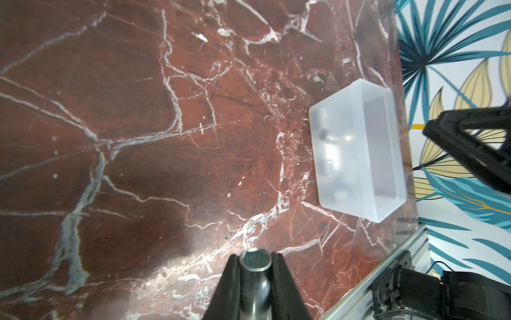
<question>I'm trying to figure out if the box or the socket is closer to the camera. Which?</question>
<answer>socket</answer>
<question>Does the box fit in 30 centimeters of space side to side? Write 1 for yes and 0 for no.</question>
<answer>1</answer>
